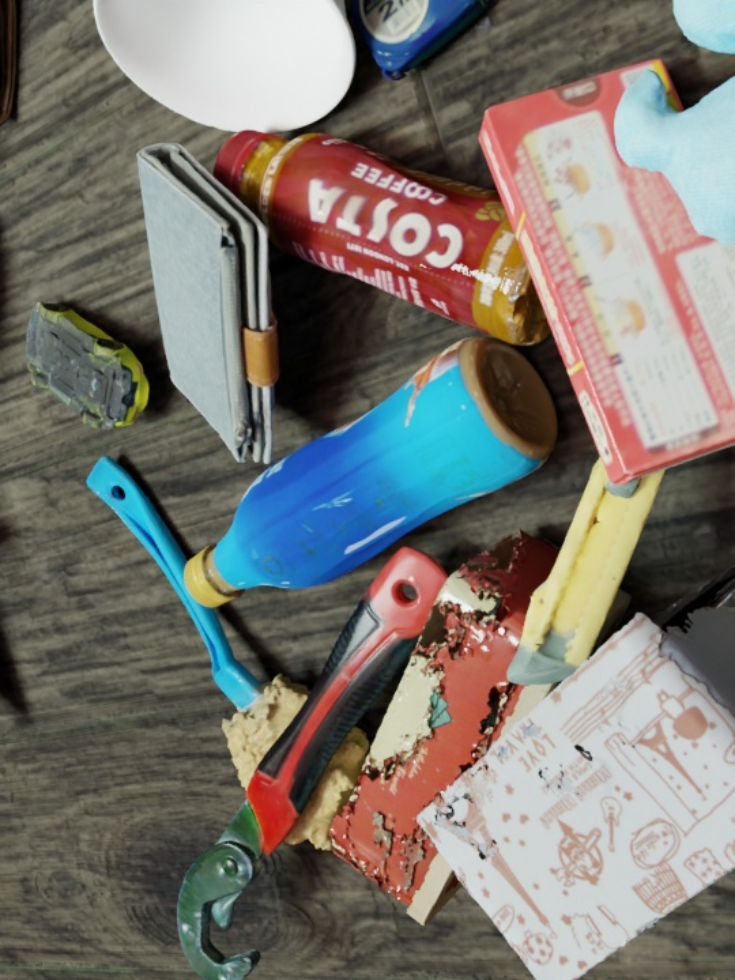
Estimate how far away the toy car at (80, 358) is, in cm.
70.5
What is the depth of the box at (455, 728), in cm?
57.0
